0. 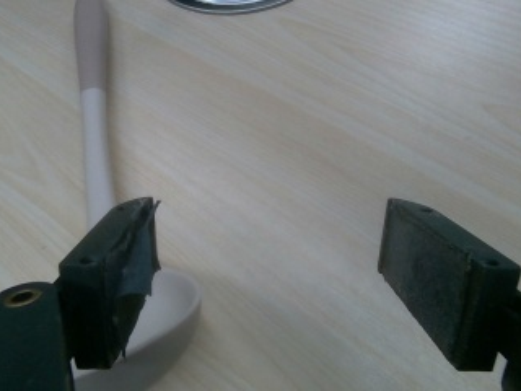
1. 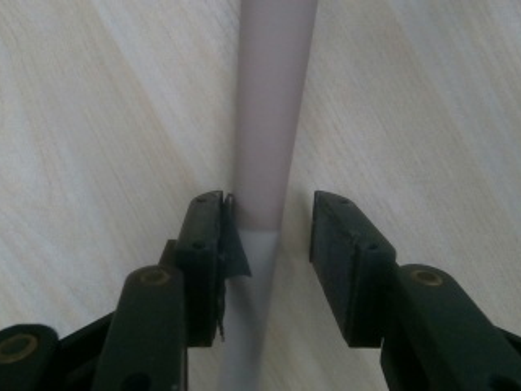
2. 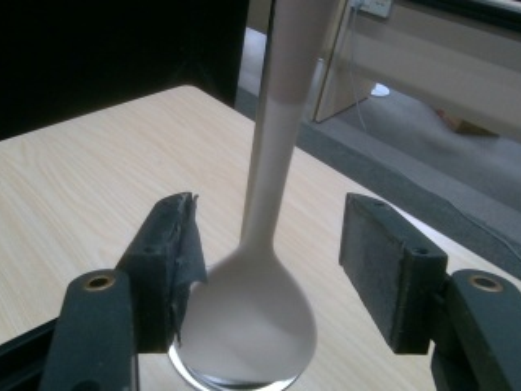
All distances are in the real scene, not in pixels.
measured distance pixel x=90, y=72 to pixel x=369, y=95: 1553 millimetres.
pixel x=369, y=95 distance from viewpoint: 2006 millimetres.
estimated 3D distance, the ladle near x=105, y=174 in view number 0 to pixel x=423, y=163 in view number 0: 166 millimetres.
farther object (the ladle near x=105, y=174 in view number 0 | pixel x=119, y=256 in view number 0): The ladle near x=105, y=174 in view number 0.
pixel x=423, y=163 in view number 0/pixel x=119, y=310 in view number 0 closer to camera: Pixel x=119, y=310 in view number 0.
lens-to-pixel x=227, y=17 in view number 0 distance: 255 millimetres.
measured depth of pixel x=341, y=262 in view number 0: 167 millimetres.
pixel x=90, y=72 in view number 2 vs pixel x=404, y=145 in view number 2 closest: Pixel x=90, y=72 in view number 2.
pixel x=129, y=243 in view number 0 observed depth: 76 millimetres.
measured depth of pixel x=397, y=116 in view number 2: 1910 millimetres.
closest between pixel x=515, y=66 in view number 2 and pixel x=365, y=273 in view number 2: Pixel x=365, y=273 in view number 2.
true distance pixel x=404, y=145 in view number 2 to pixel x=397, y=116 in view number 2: 274 millimetres.
